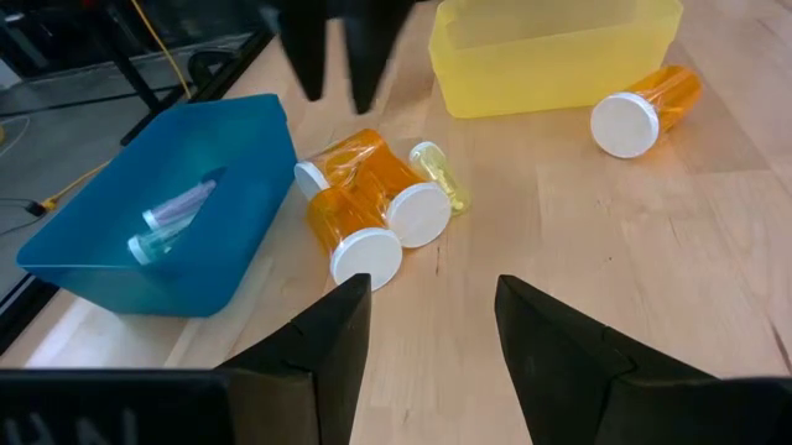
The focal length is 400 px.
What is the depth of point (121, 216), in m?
0.32
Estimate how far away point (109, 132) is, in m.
2.81
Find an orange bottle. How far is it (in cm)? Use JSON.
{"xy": [639, 111], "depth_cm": 26.0}
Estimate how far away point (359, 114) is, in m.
0.23
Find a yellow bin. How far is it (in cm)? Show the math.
Location: (537, 55)
Edge pixels: (432, 58), (662, 58)
Apparent size = 662 - 432 = 230 px
Physical size ~ 17.2 cm
Depth = focal length * physical size / apparent size = 400 * 17.2 / 230 = 29.9 cm
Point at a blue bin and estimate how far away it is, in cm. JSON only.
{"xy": [207, 136], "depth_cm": 38.3}
